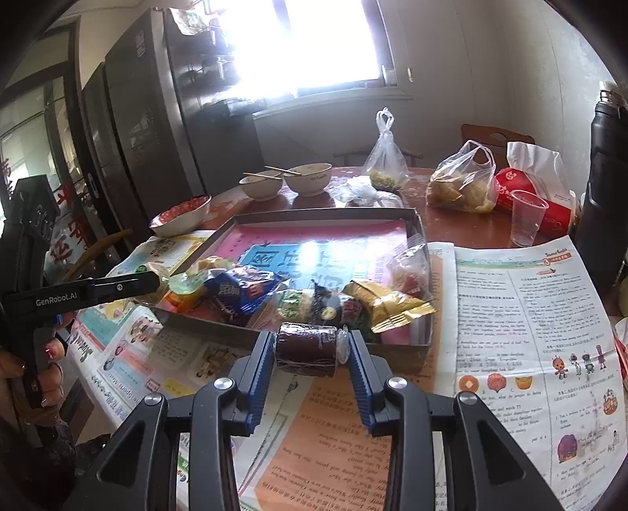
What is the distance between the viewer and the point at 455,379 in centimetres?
15.6

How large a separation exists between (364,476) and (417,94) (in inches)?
55.86

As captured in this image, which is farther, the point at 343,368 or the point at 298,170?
the point at 298,170

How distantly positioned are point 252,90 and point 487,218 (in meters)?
1.32

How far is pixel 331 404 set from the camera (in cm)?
16.6

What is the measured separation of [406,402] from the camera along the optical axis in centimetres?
6.7

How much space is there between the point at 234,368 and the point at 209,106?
1.18 metres

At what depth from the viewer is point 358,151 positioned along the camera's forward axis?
3.883 feet

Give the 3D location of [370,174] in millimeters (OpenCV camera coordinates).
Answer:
(134, -227, 500)

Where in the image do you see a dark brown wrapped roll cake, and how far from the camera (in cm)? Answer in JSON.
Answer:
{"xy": [306, 348], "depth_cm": 10.5}

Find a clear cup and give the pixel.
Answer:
(526,216)

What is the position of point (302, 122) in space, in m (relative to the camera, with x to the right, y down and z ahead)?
(-0.050, -0.873, 1.183)

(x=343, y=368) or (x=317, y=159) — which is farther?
(x=317, y=159)

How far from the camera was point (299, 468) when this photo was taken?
0.13m

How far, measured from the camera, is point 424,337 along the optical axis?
0.557 feet

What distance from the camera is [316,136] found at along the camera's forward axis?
1.22 metres

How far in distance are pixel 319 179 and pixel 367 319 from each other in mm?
397

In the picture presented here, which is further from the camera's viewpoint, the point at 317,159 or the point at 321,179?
the point at 317,159

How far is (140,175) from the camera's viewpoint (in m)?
0.92
